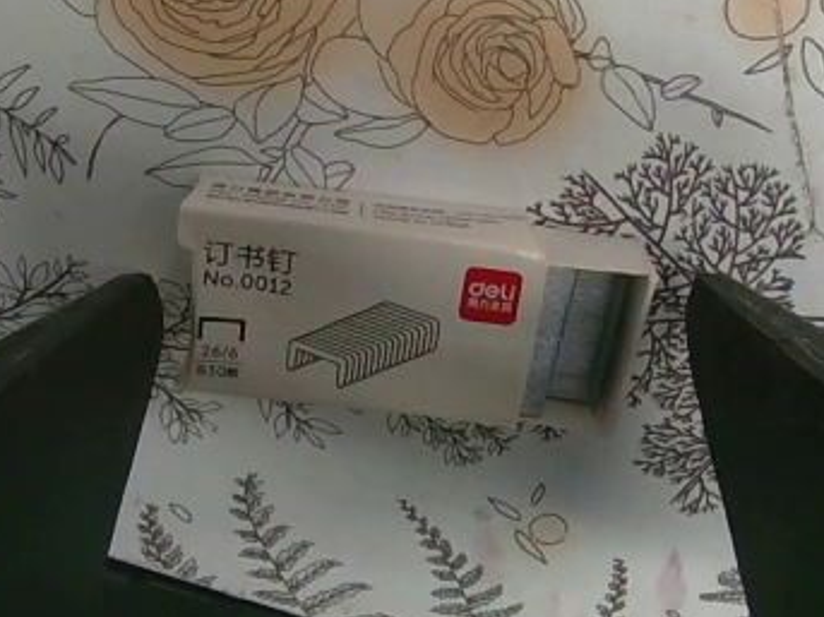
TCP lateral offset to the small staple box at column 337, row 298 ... Left: 12 millimeters
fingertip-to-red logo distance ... 14 millimeters
